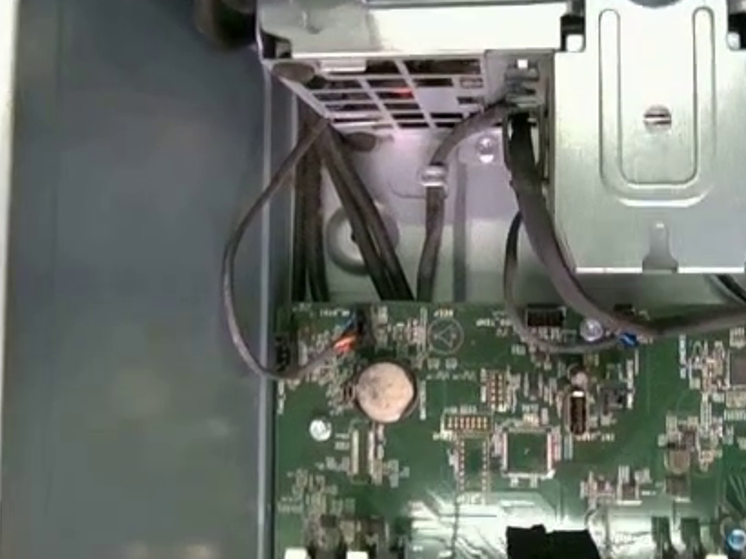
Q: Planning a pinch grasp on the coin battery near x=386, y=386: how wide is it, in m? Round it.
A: I'd say 0.02 metres.
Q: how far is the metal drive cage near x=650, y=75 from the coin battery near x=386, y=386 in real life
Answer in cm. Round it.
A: Best guess: 14 centimetres.
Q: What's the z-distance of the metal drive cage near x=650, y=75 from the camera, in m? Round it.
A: Maybe 0.17 metres.
